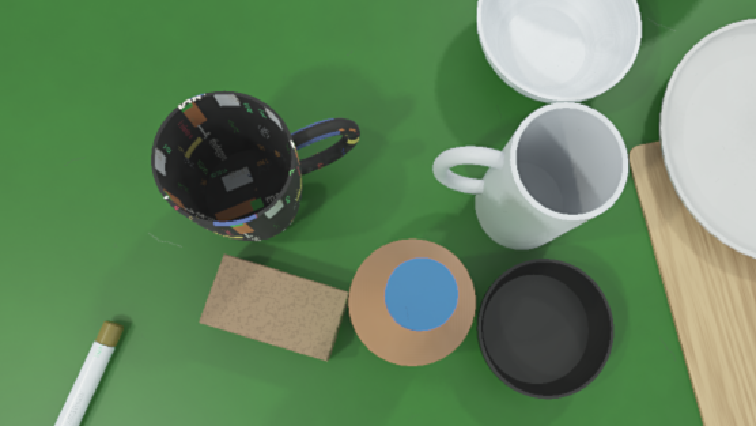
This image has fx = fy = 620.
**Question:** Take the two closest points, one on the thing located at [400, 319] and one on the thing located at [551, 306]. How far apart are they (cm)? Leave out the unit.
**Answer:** 1.8

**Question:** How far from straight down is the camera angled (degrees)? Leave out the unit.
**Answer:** 12

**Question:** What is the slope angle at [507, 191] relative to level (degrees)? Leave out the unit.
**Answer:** 90

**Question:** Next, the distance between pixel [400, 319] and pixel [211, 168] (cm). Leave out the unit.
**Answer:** 22.3

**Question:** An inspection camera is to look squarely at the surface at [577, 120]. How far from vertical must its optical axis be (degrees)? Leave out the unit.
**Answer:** 90

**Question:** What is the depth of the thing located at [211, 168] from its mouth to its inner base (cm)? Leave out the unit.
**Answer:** 8.4

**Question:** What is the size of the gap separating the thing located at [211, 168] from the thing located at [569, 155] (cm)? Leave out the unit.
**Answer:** 4.9

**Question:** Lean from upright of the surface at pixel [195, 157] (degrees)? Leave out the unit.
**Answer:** 5

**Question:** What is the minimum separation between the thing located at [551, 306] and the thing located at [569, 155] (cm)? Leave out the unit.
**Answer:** 1.0

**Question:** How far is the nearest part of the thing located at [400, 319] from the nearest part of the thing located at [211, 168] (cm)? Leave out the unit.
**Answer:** 5.8

